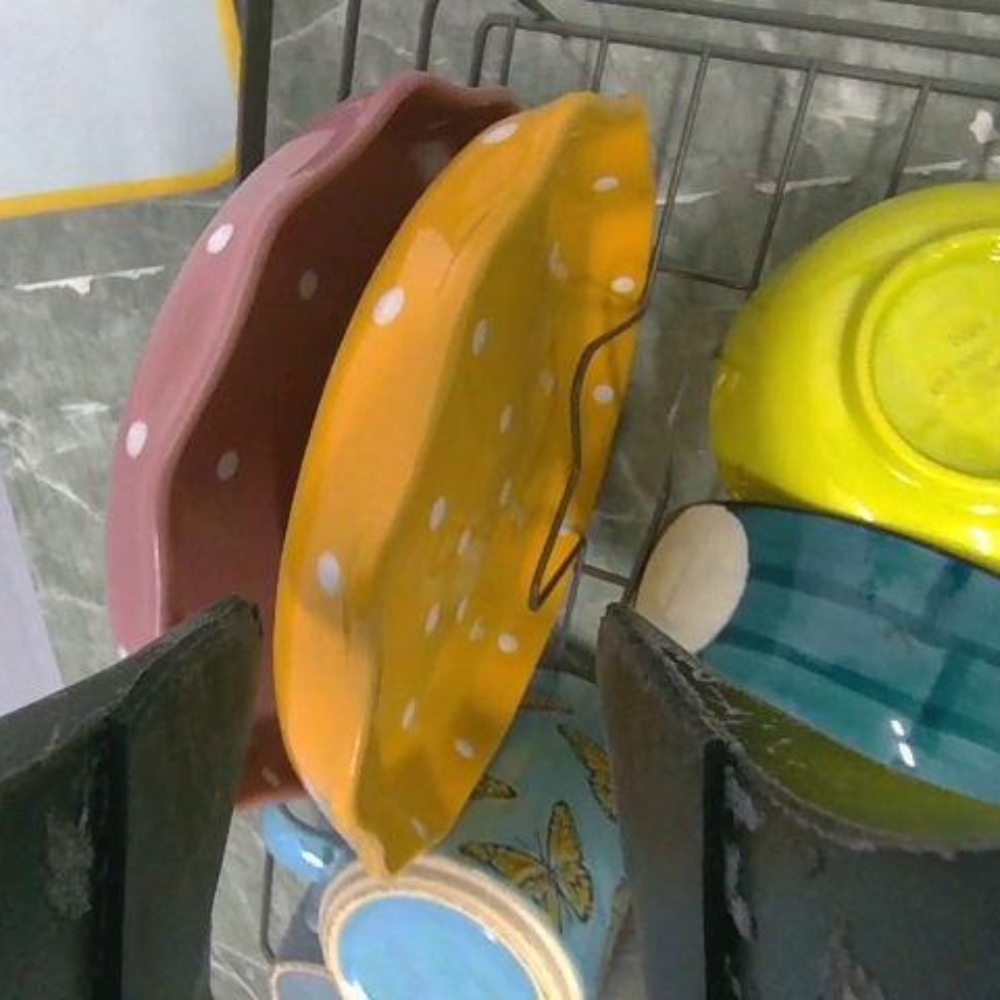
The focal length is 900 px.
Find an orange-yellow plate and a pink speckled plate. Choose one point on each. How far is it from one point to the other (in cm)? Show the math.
Orange-yellow plate: at (521, 234), depth ≈ 16.1 cm
Pink speckled plate: at (284, 259), depth ≈ 16.5 cm
Difference in the image plane ≈ 4.3 cm
Depth difference = 16.5 − 16.1 = 0.4 cm
Distance = √(difference in the image plane² + depth difference²) = √(4.3² + 0.4²) = 4.3 cm
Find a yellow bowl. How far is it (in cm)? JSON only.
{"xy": [963, 390], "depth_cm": 19.1}
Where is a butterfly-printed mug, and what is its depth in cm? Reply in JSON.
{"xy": [492, 921], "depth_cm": 24.0}
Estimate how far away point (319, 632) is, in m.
0.153
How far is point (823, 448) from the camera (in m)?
0.200
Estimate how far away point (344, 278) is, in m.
0.184
